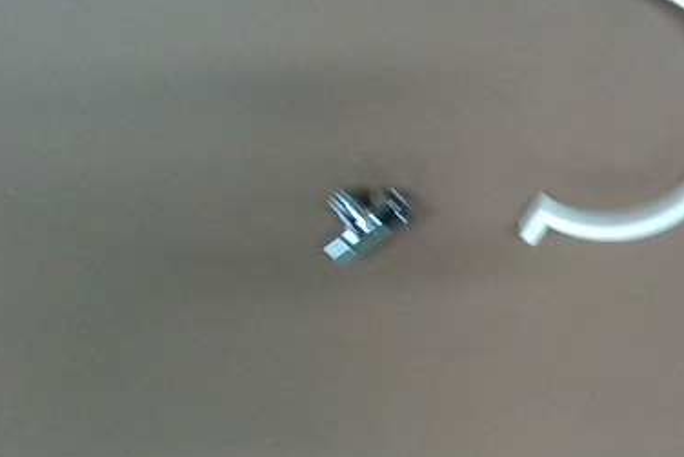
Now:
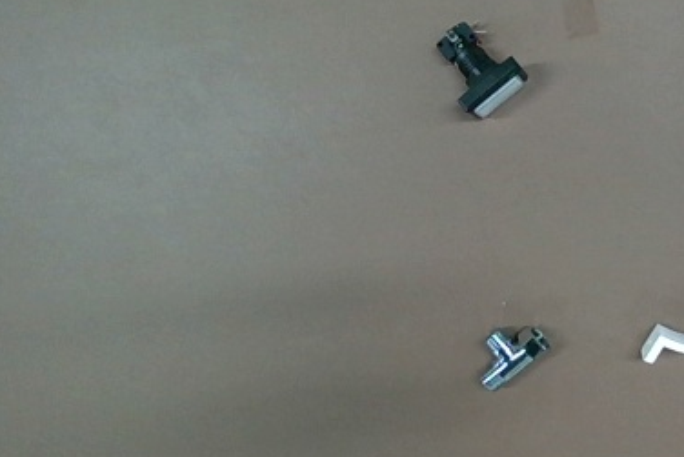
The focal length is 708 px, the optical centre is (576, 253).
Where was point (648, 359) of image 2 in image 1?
[530, 240]
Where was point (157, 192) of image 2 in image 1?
out of view
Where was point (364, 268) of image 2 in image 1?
[172, 104]
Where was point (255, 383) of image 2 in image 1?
[44, 239]
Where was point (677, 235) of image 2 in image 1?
[572, 88]
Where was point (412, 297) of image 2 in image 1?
[236, 145]
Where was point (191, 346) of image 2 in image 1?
out of view
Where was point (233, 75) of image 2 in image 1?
out of view
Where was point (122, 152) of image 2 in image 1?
out of view
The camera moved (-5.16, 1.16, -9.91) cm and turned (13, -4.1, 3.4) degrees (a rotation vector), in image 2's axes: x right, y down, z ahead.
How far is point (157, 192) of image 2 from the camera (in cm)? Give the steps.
In image 1: out of view, so can't triangulate
Estimated depth ≈ 54.5 cm
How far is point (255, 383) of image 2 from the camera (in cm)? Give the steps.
In image 1: (44, 239)
Lens distortion: too large to triangulate
Estimated depth ≈ 56.5 cm
